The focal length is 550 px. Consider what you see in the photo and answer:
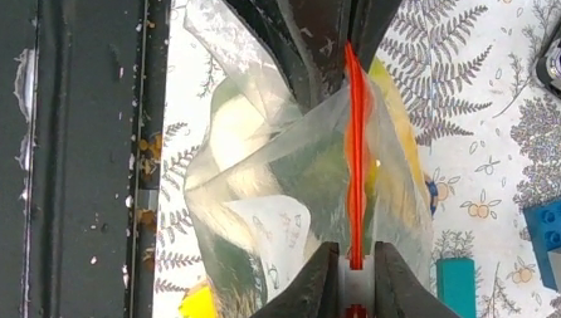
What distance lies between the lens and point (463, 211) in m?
0.388

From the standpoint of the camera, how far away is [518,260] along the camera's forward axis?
390 millimetres

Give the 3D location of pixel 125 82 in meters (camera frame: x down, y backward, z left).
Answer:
(-0.049, -0.373, 0.098)

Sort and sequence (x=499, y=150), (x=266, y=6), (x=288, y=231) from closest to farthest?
(x=266, y=6)
(x=288, y=231)
(x=499, y=150)

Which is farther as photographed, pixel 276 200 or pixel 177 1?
pixel 177 1

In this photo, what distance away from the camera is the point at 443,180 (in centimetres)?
38.8

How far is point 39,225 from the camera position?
0.363 metres

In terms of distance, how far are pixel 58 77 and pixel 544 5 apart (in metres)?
0.349

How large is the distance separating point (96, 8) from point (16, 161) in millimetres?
109

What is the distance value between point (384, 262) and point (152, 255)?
0.909 feet

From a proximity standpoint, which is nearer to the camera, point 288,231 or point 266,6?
point 266,6

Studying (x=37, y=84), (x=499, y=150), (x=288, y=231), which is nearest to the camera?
(x=288, y=231)

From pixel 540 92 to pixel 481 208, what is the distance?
102 mm

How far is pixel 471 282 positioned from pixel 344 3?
30.2cm

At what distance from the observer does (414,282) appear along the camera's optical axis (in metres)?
0.105

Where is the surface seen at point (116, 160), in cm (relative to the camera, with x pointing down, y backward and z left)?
(0.1, -37.0, 10.4)

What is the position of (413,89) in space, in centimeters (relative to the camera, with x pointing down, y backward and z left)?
(-5.0, -38.9, -9.7)

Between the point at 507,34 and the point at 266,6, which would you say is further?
the point at 507,34

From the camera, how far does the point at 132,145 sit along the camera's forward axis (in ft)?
1.220

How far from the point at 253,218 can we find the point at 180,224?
0.190 m

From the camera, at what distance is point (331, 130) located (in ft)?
0.547

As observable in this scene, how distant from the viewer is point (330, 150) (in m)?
0.168

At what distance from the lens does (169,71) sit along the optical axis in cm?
37.6
